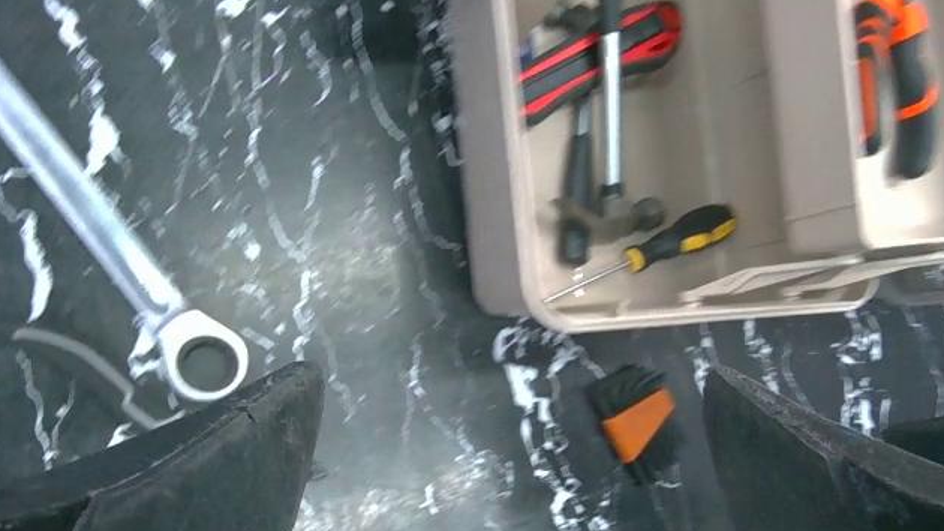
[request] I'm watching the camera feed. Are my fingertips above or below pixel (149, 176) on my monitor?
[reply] below
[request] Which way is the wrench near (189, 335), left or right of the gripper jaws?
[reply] left
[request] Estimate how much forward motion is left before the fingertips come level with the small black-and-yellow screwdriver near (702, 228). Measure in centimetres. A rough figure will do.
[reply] 22 centimetres
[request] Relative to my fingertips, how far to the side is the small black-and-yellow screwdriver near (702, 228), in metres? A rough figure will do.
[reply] right 0.12 metres
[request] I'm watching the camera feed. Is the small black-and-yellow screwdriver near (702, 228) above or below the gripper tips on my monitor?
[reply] above
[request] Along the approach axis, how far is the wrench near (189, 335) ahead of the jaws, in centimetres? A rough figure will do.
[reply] 10 centimetres
